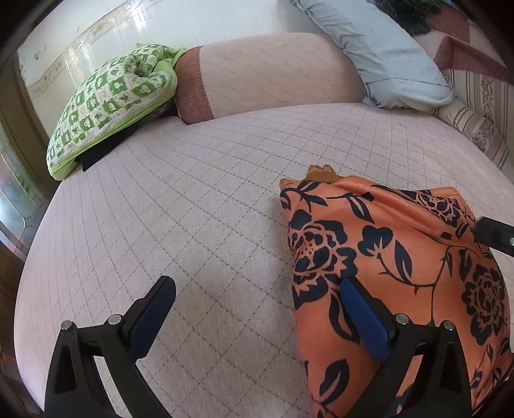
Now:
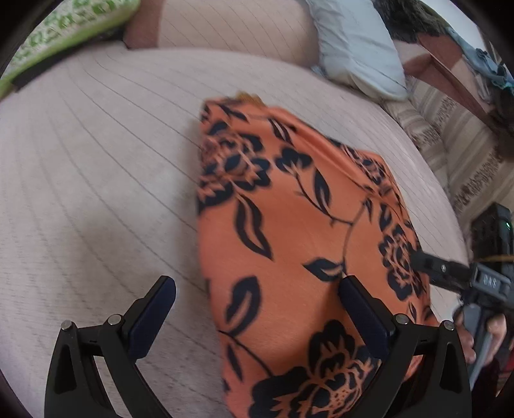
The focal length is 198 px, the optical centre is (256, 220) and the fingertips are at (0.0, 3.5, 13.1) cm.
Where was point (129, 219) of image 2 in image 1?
[230, 304]
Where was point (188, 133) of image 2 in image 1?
[272, 213]
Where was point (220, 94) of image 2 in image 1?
[289, 161]
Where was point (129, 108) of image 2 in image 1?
[207, 191]
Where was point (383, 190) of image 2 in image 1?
[459, 229]
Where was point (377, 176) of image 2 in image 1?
[452, 217]
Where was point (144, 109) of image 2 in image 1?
[224, 192]
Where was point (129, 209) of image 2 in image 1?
[229, 295]
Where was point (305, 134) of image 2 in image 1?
[381, 197]
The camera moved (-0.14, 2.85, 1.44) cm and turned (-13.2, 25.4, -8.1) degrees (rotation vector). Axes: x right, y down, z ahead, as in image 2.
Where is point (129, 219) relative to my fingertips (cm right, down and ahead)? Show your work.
In image 1: (230, 304)
Lens distortion: too large to triangulate
Depth by eye ≈ 12.5 cm
Right of the camera ≈ -9.4 cm
Down from the camera ≈ -0.1 cm
Offset = (right, down, depth) − fingertips = (-9.4, -0.1, 12.5) − (0.0, 3.5, 13.1) = (-9.4, -3.6, -0.6) cm
Would closing now pinch that exact spot? no
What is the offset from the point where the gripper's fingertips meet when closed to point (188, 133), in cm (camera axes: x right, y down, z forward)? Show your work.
In image 1: (272, 213)
Lens distortion: too large to triangulate
Depth by eye ≈ 17.7 cm
Right of the camera ≈ -6.8 cm
Down from the camera ≈ -8.7 cm
Offset = (right, down, depth) − fingertips = (-6.8, -8.7, 17.7) − (0.0, 3.5, 13.1) = (-6.8, -12.2, 4.6) cm
Would closing now pinch that exact spot? no
